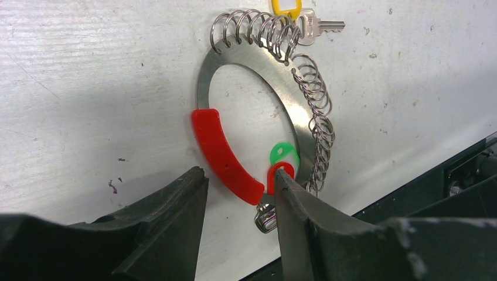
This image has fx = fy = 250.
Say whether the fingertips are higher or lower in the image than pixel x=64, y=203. Higher.
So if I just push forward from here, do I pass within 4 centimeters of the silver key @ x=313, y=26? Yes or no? No.
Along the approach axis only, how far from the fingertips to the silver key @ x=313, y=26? Around 10.7 centimeters.
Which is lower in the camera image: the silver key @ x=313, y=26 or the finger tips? The finger tips.
